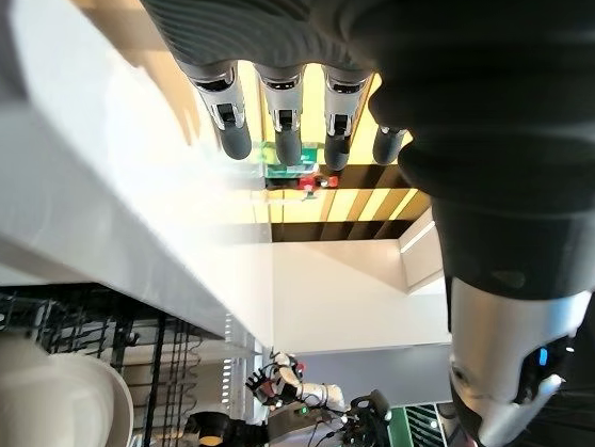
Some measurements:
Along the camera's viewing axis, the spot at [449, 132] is 6 cm out.
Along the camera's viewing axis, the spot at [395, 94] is 6 cm out.
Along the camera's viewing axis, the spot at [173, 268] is 14 cm out.
